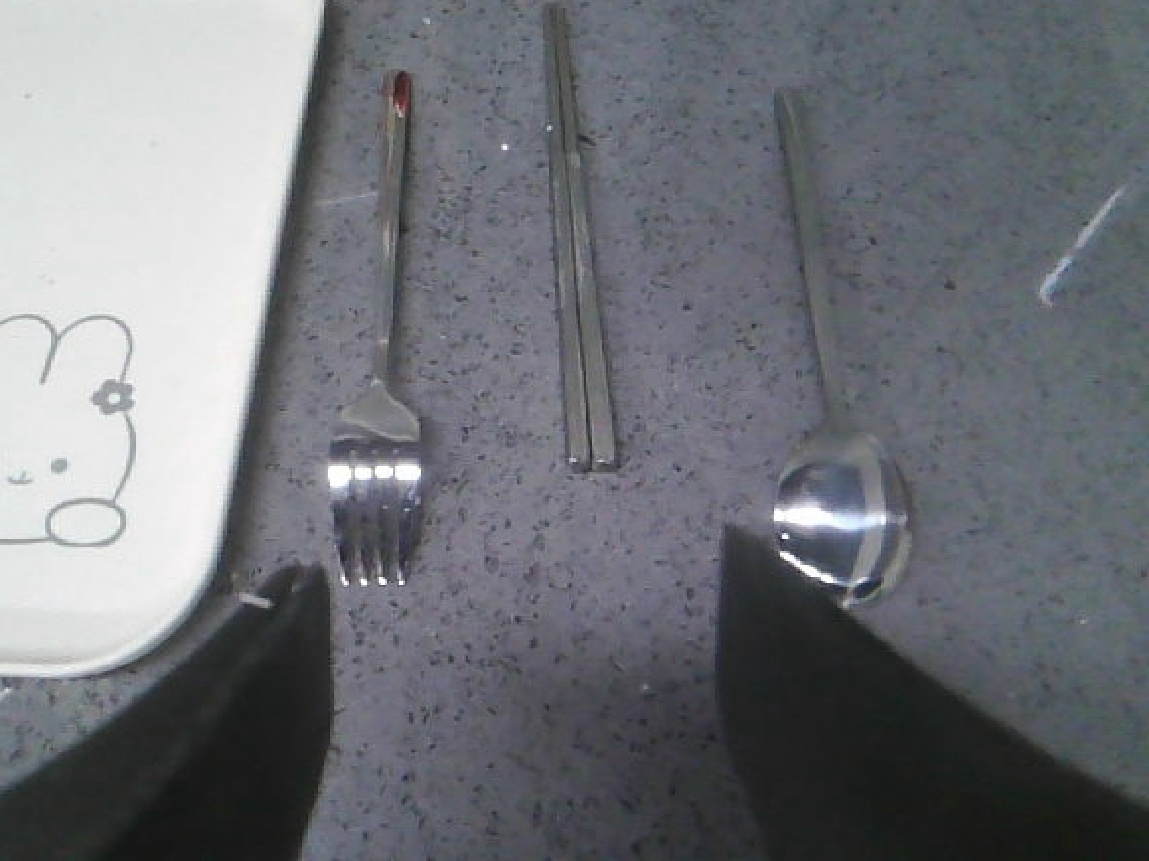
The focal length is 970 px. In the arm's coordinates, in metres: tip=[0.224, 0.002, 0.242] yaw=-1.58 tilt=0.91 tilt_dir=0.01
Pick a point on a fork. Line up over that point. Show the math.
Fork: pixel (374, 451)
Spot straight below the gripper: (552, 795)
Gap right in the image ≈ -0.047 m
Gap up in the image ≈ 0.087 m
Image right, in the arm's axes = (cos(yaw), sin(yaw)) = (cos(-1.58), sin(-1.58)) = (-0.009, -1.000)
Image up, in the arm's axes = (-sin(yaw), cos(yaw)) = (1.000, -0.009)
Move = gap right * image right + gap up * image up = -0.047 * (-0.009, -1.000) + 0.087 * (1.000, -0.009) = (0.087, 0.046) m
Goal = tip + move = (0.224, 0.002) + (0.087, 0.046) = (0.311, 0.048) m
Distance to move = sqrt(0.087^2 + 0.046^2) = 0.098 m
Lined up already (within 0.02 m)? 0.098 >= 0.02, so no
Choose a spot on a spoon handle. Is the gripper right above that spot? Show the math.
Spoon handle: pixel (804, 194)
Spot straight below the gripper: (552, 795)
Gap right in the image ≈ 0.088 m
Gap up in the image ≈ 0.180 m
Image right, in the arm's axes = (cos(yaw), sin(yaw)) = (cos(-1.58), sin(-1.58)) = (-0.009, -1.000)
Image up, in the arm's axes = (-sin(yaw), cos(yaw)) = (1.000, -0.009)
Move = gap right * image right + gap up * image up = 0.088 * (-0.009, -1.000) + 0.180 * (1.000, -0.009) = (0.179, -0.090) m
Goal = tip + move = (0.224, 0.002) + (0.179, -0.090) = (0.403, -0.088) m
Distance to move = sqrt(0.179^2 + (-0.090)^2) = 0.200 m
Lined up (within 0.02 m)? 0.200 >= 0.02, so no
